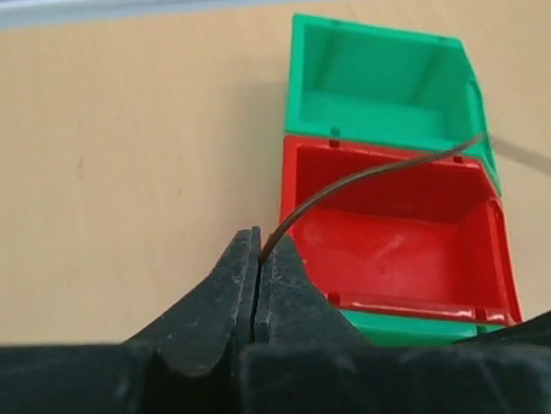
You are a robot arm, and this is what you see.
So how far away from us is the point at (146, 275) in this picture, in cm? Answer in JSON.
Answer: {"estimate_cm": 39.7}
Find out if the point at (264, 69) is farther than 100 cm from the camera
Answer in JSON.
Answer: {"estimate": false}
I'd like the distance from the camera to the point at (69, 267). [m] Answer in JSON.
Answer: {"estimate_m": 0.393}
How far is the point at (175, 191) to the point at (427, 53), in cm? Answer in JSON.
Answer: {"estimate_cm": 23.5}
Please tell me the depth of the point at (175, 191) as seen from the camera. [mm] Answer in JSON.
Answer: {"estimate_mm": 434}
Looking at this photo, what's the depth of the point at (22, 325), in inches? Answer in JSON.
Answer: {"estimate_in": 14.5}
